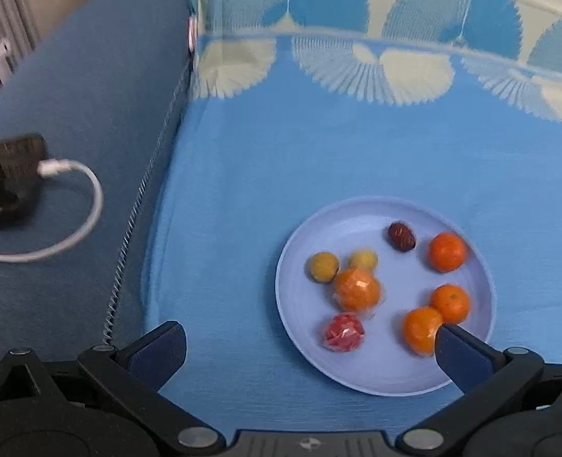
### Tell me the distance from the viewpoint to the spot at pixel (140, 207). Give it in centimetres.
about 37.2 cm

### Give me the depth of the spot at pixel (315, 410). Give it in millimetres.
about 284 mm

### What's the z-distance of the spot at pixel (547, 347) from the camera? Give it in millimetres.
about 298 mm

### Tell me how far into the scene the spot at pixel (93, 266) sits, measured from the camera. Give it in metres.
about 0.276 m

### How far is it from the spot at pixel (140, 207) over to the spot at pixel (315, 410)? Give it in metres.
about 0.253 m

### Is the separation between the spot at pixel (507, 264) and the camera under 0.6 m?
yes

